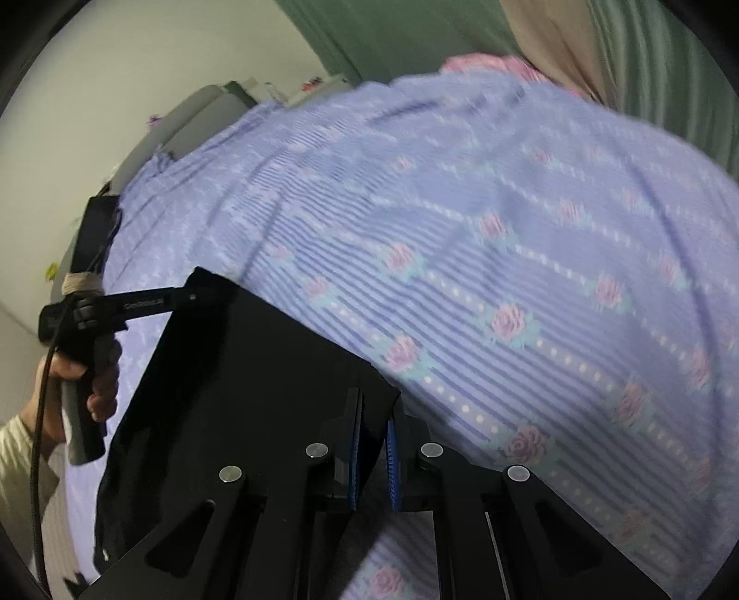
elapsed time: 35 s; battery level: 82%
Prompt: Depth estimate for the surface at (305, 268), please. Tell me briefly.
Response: 0.239 m.

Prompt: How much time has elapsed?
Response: The elapsed time is 35 seconds.

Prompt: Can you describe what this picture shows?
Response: A gripper holds a piece of black fabric over a bed with a patterned sheet, while a hand on the left holds another gripping device that also has hold of the fabric.

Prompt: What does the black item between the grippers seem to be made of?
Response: Fabric

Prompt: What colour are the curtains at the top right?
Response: They are green, with a beige section.

